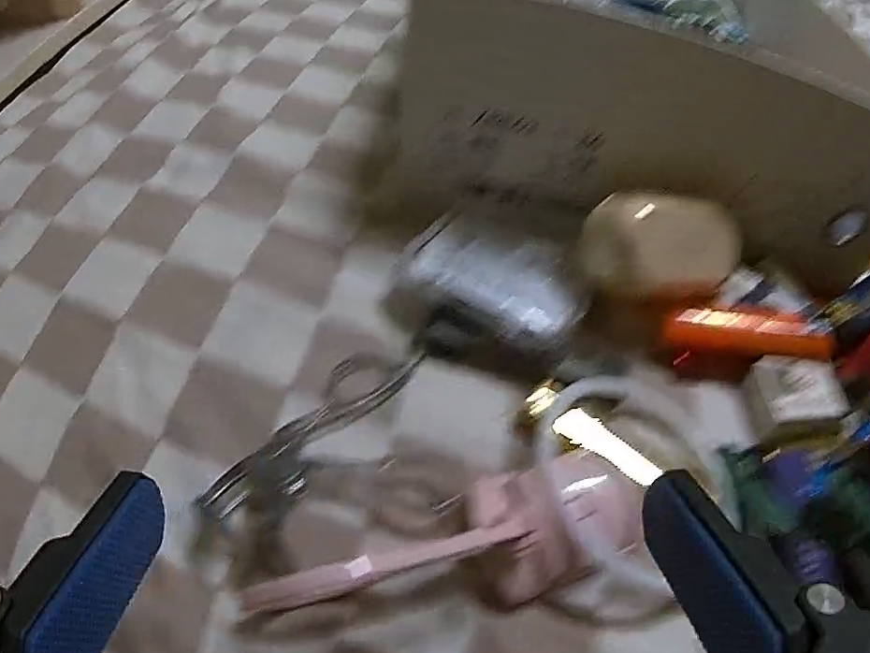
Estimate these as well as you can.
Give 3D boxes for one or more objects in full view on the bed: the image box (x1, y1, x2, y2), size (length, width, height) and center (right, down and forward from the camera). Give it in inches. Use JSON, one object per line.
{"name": "pink plastic razor", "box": [239, 453, 642, 614], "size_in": [4.7, 1.5, 0.8], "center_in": [0.2, 2.7, 6.2]}

